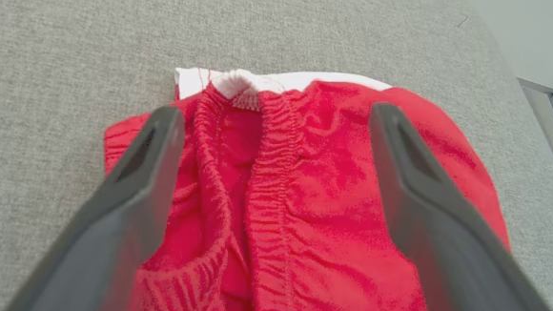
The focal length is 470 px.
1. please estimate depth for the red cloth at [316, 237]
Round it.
roughly 8 in
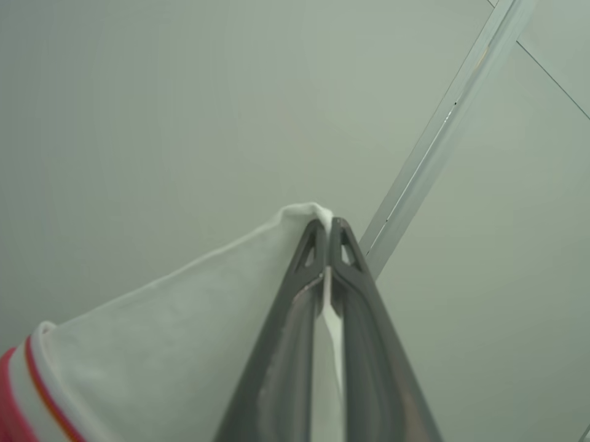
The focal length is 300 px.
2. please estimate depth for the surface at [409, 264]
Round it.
roughly 23 in
